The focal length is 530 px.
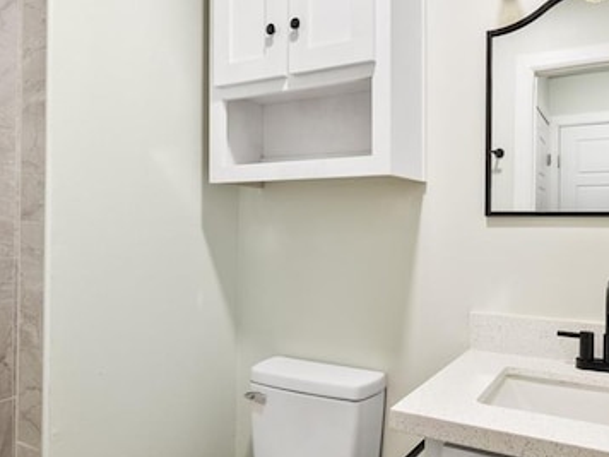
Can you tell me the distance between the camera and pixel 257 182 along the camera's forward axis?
1.78 metres

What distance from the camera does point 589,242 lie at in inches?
51.7

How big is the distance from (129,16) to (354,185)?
0.81 meters

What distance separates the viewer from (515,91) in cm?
141

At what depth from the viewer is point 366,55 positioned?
1.39 m

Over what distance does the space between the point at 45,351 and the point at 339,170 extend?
2.83 ft

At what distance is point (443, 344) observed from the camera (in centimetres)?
153

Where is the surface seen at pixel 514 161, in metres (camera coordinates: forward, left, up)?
(1.42, -0.58, 0.18)

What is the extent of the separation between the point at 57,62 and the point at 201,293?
80 cm

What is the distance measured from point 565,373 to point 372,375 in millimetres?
571

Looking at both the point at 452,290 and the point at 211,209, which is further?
the point at 211,209

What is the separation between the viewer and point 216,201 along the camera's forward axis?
72.5 inches

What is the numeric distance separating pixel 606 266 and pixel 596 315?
13 cm

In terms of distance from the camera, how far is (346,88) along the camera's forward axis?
157cm

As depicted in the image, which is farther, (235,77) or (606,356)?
(235,77)

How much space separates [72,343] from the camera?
1427 mm

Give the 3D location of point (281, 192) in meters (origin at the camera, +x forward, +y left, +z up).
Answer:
(1.84, 0.07, 0.12)

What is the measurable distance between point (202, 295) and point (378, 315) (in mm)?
588

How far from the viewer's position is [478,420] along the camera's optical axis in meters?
0.92

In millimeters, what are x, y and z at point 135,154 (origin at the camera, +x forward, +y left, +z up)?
(1583, 477, 211)

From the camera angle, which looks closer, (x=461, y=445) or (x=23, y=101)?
(x=461, y=445)

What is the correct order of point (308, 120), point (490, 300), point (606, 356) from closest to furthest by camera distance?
point (606, 356) < point (490, 300) < point (308, 120)

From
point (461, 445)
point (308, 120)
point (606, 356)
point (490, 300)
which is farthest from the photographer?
point (308, 120)
